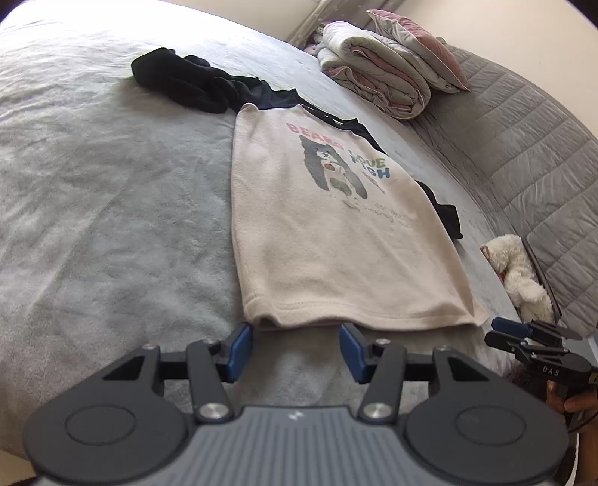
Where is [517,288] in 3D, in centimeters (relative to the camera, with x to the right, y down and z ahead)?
(56.5, 6.4, 53.9)

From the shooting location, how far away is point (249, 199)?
0.735 ft

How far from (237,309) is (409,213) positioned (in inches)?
13.02

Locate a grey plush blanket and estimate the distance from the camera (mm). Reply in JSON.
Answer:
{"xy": [112, 194], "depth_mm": 159}

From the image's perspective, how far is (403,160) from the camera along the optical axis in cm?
66.5

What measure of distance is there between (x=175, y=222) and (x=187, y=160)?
7.6 cm

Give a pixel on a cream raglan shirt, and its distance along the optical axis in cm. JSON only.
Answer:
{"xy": [329, 239], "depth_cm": 25.5}

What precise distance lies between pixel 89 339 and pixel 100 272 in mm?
41

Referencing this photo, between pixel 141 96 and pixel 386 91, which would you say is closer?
pixel 141 96

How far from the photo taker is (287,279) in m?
0.20

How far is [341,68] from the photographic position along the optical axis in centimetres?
94.0

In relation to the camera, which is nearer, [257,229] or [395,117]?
[257,229]

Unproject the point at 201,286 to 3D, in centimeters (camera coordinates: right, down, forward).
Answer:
(-5.6, 1.4, 16.3)

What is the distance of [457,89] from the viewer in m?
1.01

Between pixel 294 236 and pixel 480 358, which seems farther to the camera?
pixel 480 358

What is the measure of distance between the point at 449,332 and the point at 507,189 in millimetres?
854

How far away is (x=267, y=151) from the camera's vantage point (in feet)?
0.95

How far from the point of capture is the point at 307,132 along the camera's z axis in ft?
1.33

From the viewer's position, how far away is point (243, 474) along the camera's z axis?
4.0 centimetres
